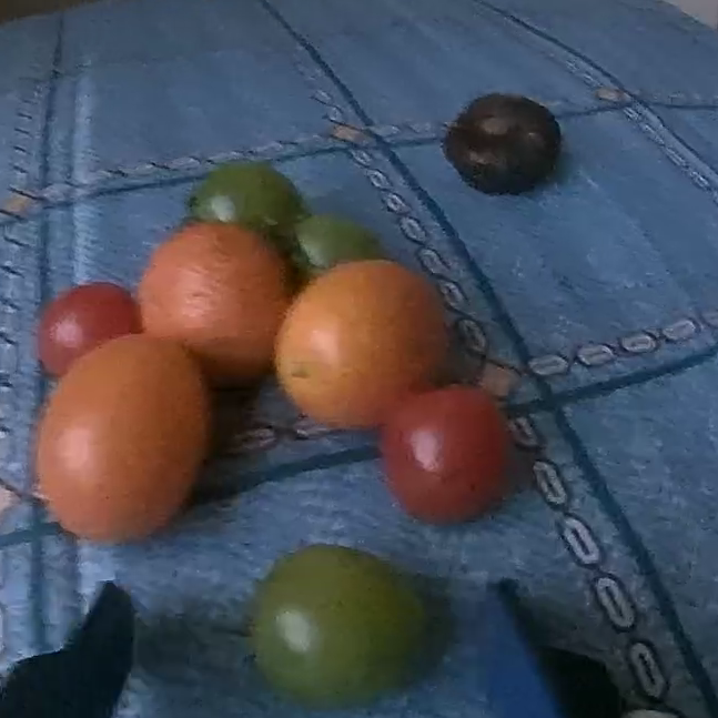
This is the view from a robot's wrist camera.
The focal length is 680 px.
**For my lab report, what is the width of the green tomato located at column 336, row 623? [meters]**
0.032 meters

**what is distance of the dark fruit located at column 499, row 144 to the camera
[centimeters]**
21.1 centimeters

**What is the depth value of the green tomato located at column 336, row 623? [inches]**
4.2 inches

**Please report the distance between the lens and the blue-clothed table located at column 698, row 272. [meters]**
0.193 meters

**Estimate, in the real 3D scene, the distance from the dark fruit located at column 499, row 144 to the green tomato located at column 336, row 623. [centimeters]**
17.5 centimeters

